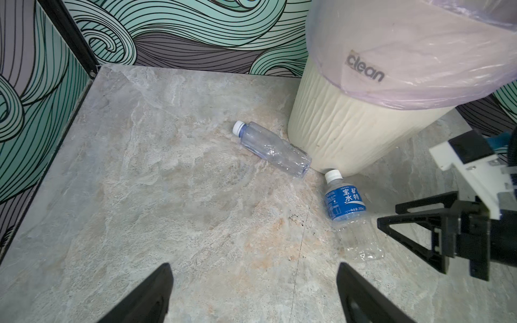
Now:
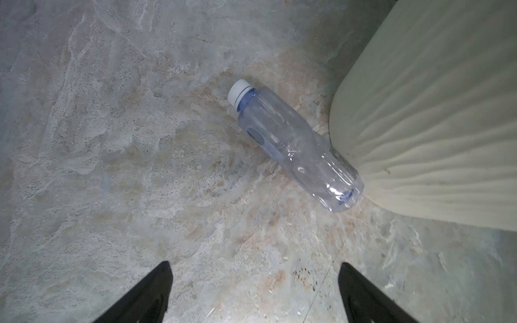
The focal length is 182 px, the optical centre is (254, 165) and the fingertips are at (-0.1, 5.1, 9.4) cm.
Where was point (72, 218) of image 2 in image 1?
[146, 211]
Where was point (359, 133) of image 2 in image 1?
[302, 133]
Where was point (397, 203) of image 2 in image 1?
[330, 165]
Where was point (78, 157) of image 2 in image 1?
[145, 175]
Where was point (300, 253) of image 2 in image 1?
[289, 207]
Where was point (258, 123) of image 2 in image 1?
[252, 139]
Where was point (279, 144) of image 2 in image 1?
[266, 147]
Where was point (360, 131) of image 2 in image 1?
[302, 132]
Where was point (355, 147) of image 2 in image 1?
[302, 141]
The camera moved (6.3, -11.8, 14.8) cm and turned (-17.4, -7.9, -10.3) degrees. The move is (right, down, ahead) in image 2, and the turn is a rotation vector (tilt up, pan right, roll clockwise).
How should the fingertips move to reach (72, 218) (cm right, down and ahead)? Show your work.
In image 1: (146, 211)
Lens distortion: small
With the camera's turn undone = (146, 211) rotated by (17.4, 7.9, 10.3) degrees = (178, 138)
Shift in x = 178 - 72 = 106 px
Pixels from centre = 178 - 254 = -76 px
Depth = (focal length * move right - pixels from centre * move ahead) / shift = (182 * 6.3 - (-76) * 14.8) / 106 = (1146.6 - (-1124.8)) / 106 = 2271.4 / 106 = 21.4 cm
Right of the camera: about -21.5 cm
Down from the camera: about 5.8 cm
From the fingertips = (right, down, depth) - fingertips = (-21.5, 5.8, 21.4) - (-0.1, 5.1, 9.4) = (-21.4, 0.7, 12.0) cm
Would closing now pinch that exact spot? no
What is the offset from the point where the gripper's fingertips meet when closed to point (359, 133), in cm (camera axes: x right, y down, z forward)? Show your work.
In image 1: (302, 133)
Lens distortion: small
With the camera's turn undone = (302, 133) rotated by (17.4, 7.9, 10.3) degrees = (348, 81)
Shift in y = 81 - 133 = -52 px
Pixels from centre = 81 - 165 = -84 px
Depth = (focal length * move down - pixels from centre * move ahead) / shift = (182 * (-11.8) - (-84) * 14.8) / (-52) = (-2147.6 - (-1243.2)) / (-52) = -904.4 / (-52) = 17.4 cm
Right of the camera: about 10.1 cm
Down from the camera: about -2.9 cm
From the fingertips = (right, down, depth) - fingertips = (10.1, -2.9, 17.4) - (-0.1, 5.1, 9.4) = (10.2, -8.0, 8.0) cm
Would closing now pinch that exact spot? no
